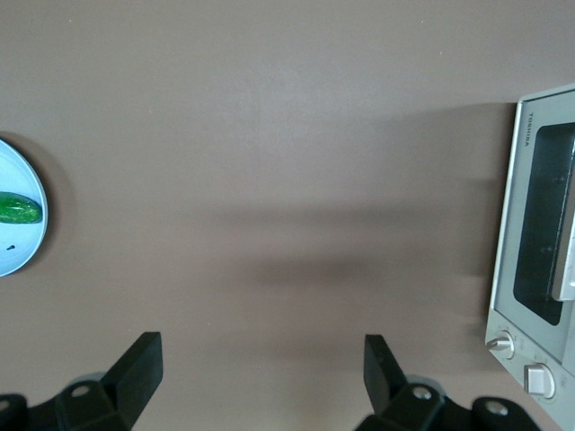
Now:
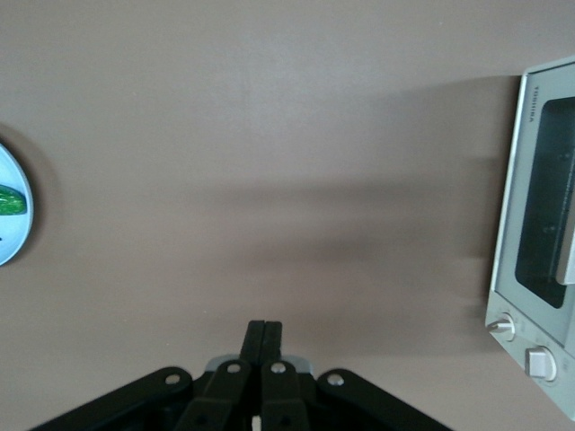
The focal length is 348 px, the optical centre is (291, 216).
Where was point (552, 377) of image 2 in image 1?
[550, 394]
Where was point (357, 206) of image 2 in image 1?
[360, 223]
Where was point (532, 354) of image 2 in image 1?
[531, 371]
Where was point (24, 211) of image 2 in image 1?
[39, 220]
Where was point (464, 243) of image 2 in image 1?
[464, 262]
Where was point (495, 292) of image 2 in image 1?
[494, 310]
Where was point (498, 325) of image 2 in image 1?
[497, 343]
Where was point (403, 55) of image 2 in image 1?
[406, 81]
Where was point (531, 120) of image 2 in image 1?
[526, 144]
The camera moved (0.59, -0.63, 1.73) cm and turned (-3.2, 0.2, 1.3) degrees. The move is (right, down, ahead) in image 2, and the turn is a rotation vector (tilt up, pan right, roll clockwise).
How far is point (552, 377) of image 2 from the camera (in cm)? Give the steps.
Match in image 1: (550, 394)
Lens distortion: small
Corrected for the turn = (550, 394) rotated by (3.2, -0.2, -1.3) degrees = (545, 364)
Shift in y = 364 − 377 = -13 px
Pixels from centre = 364 − 216 = 148 px
Depth = (focal length × move down − pixels from centre × move ahead) / shift = (348 × (-0.63) − 148 × 1.73) / (-13) = (-219.24 − 256.04) / (-13) = -475.28 / (-13) = 36.6 cm
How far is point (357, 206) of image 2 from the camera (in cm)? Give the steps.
Match in image 1: (360, 223)
Lens distortion: small
Corrected for the turn = (360, 223) rotated by (3.2, -0.2, -1.3) degrees = (359, 202)
Shift in y = 202 − 206 = -4 px, too small to triangulate
Depth ≈ 50.2 cm
